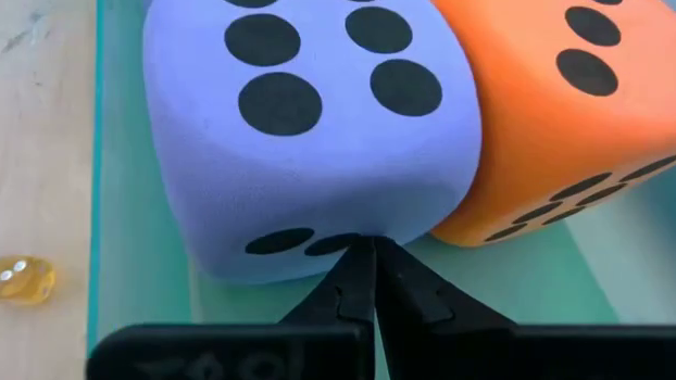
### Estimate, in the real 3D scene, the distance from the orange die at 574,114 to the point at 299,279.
0.102 m

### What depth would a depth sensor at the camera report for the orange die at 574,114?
0.081 m

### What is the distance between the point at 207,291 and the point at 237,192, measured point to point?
0.073 m

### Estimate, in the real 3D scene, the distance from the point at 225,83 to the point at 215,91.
0.003 m

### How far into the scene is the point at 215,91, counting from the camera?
0.075 m

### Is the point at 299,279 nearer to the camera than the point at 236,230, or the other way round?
The point at 236,230

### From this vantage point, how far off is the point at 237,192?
0.073 m

